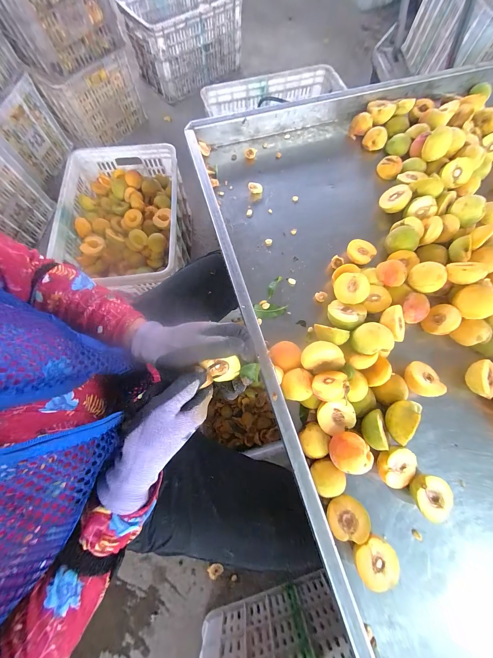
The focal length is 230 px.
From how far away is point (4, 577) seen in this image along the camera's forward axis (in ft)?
0.517

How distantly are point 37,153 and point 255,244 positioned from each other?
3.972ft

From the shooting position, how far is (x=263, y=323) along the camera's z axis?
1.495 feet

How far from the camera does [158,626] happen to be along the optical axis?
59.9 cm

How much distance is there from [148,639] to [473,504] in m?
0.822

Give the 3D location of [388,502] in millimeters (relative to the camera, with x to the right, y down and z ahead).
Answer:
(228, 278, 372)

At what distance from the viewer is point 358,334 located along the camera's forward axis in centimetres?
39.2

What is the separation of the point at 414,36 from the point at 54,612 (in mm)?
1933

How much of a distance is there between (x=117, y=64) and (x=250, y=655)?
1915mm

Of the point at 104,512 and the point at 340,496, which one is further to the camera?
the point at 340,496

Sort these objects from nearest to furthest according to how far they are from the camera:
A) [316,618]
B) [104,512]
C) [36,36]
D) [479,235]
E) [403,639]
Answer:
[104,512], [403,639], [479,235], [316,618], [36,36]

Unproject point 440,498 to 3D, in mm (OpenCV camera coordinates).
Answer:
(292, 255, 351)

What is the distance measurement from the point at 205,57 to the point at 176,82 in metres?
0.200

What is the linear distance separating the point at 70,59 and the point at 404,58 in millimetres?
1405

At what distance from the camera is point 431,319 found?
43.9cm

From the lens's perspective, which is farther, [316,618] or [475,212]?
[316,618]

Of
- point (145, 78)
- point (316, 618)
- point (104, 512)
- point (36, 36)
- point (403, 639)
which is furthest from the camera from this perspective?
point (145, 78)

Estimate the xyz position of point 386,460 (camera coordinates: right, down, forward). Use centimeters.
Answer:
(21.3, 20.0, 35.5)

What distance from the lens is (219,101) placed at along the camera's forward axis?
892mm

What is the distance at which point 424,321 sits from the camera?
44.5cm

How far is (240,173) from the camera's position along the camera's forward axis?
1.862 ft

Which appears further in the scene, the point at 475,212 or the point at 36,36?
the point at 36,36

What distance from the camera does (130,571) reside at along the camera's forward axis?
2.087ft
